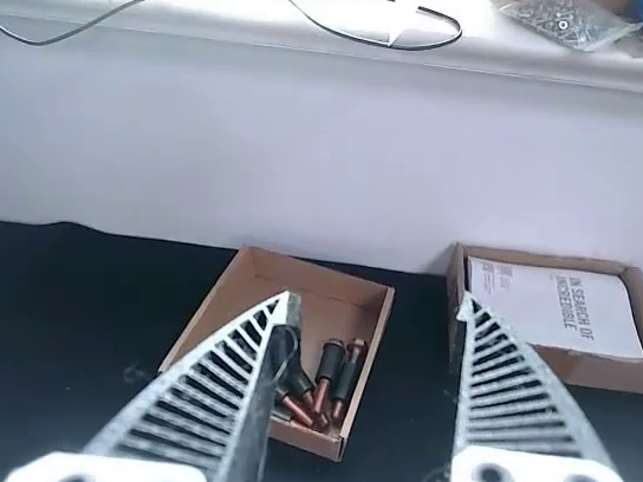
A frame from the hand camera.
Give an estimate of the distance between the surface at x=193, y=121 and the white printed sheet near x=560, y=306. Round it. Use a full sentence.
The estimated distance from the white printed sheet near x=560, y=306 to the surface at x=193, y=121 is 0.37 m.

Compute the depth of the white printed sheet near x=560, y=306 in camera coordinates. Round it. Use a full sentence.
By my estimate, the white printed sheet near x=560, y=306 is 0.49 m from the camera.

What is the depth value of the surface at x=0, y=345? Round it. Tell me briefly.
The depth at the surface at x=0, y=345 is 0.48 m.

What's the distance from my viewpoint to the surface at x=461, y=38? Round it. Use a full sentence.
The surface at x=461, y=38 appears at a camera distance of 0.35 m.

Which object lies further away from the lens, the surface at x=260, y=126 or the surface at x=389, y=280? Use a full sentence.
In this photo, of the surface at x=260, y=126 and the surface at x=389, y=280, the more distant one is the surface at x=389, y=280.

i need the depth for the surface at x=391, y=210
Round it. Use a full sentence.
The surface at x=391, y=210 appears at a camera distance of 0.52 m.

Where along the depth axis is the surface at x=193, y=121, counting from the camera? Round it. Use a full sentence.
From the viewpoint of this photo, the surface at x=193, y=121 is 0.47 m away.

